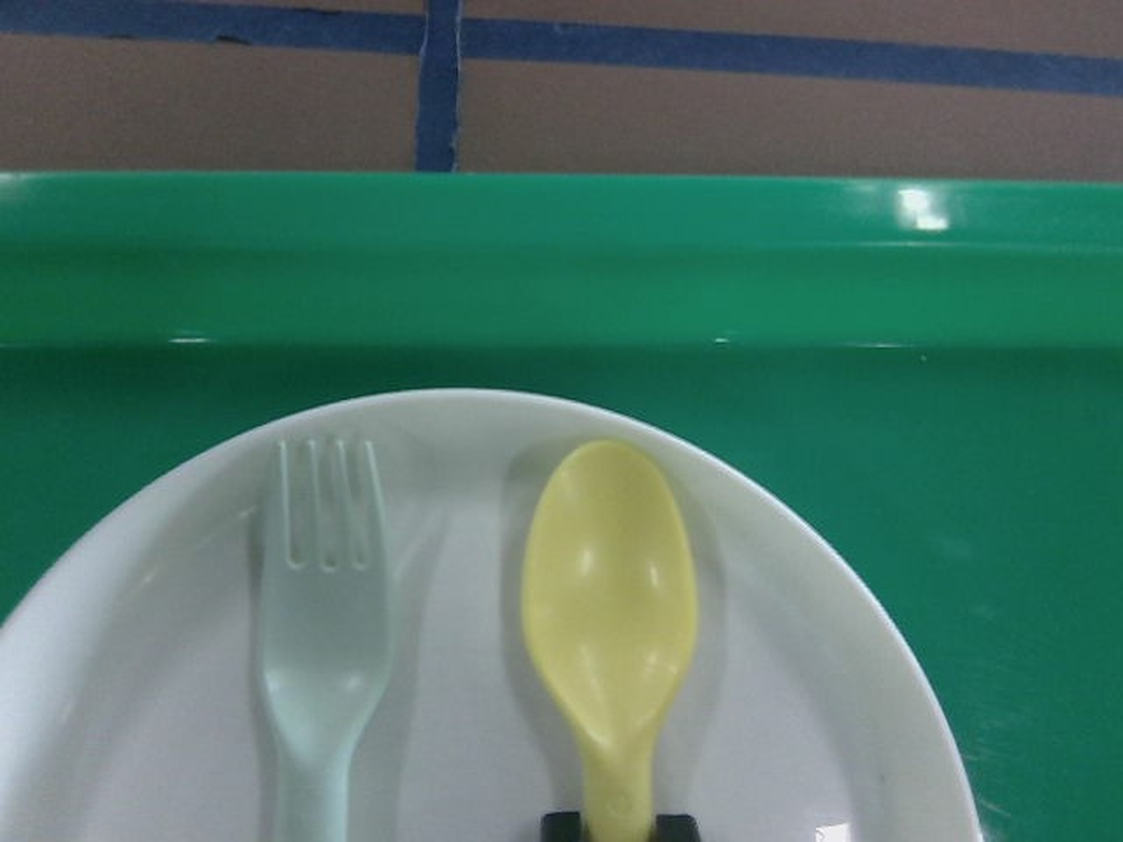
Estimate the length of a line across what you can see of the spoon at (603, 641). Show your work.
Real size ~ 3.1 cm
Edge pixels: (525, 641), (693, 641)
Size in the image = 693 - 525 = 168 px
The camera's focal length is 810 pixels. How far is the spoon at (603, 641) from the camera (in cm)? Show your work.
Distance from the camera = focal length * real size / size in the image = 810 * 3.1 / 168 = 14.9 cm
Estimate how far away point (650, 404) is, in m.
0.175
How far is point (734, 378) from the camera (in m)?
0.176
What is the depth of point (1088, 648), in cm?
17.2
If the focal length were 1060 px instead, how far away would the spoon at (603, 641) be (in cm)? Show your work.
Distance from the camera = focal length * real size / size in the image = 1060 * 3.1 / 168 = 19.6 cm
